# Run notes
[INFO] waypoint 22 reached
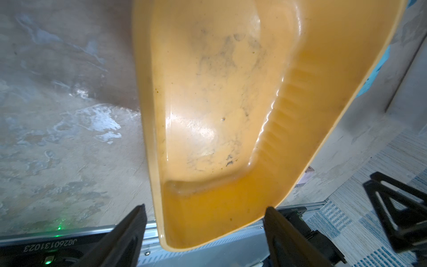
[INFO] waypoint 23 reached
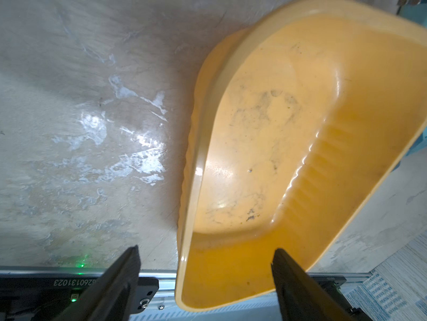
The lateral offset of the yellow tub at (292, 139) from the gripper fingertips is 8.3 cm right.
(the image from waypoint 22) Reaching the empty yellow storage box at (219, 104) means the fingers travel 1.1 cm right, 4.1 cm up and 8.5 cm forward.
